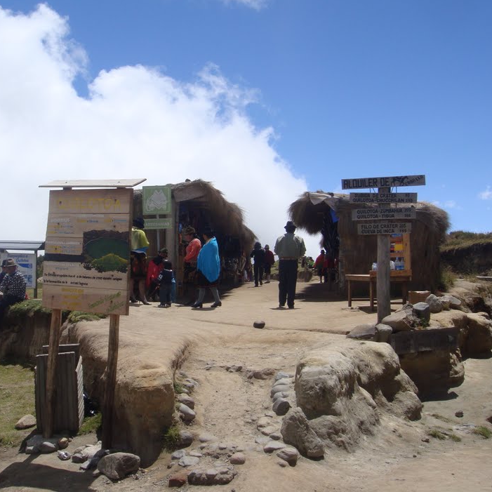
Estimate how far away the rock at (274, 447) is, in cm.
492.2
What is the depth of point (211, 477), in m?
4.480
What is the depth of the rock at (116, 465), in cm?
496.1
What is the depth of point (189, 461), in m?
4.859
